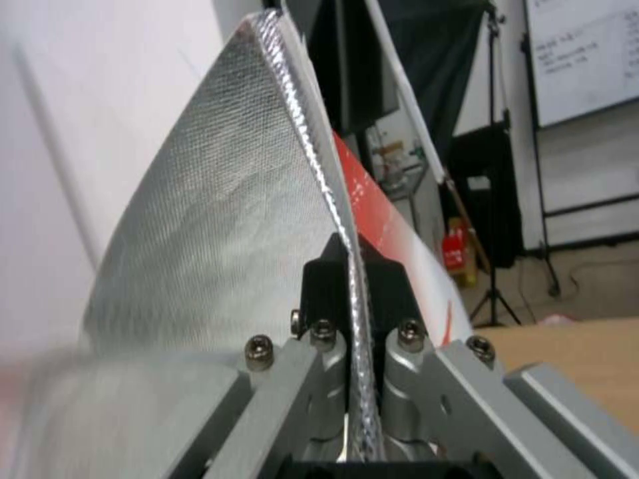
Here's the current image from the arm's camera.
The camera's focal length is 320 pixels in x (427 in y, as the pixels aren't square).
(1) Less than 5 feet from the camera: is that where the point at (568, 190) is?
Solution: Nope.
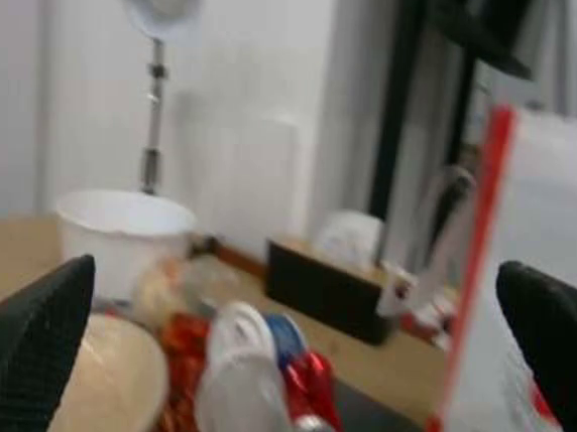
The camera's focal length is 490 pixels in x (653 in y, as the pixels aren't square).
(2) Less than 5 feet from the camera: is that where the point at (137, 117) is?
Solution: Yep.
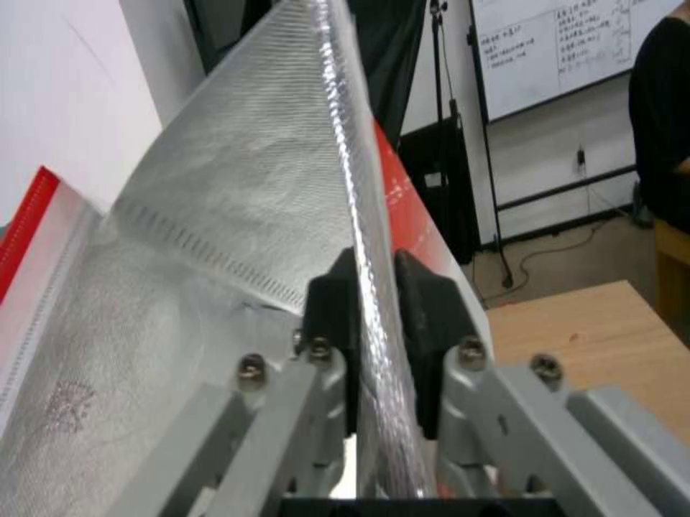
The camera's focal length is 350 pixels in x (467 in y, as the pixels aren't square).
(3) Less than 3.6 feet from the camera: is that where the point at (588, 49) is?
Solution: Nope.
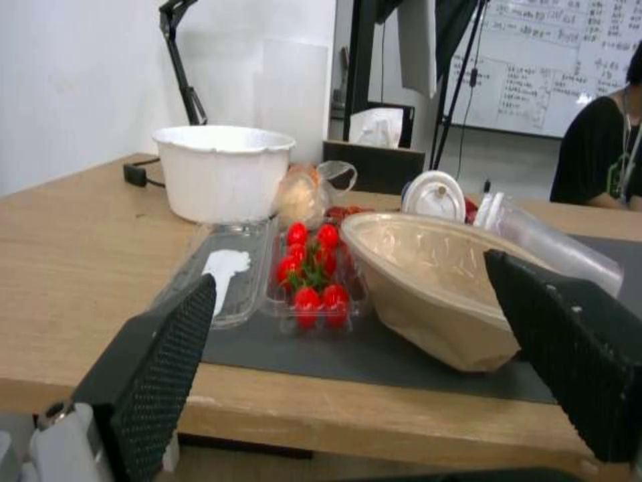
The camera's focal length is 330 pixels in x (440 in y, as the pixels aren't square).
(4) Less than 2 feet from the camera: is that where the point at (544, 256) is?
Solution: Yep.
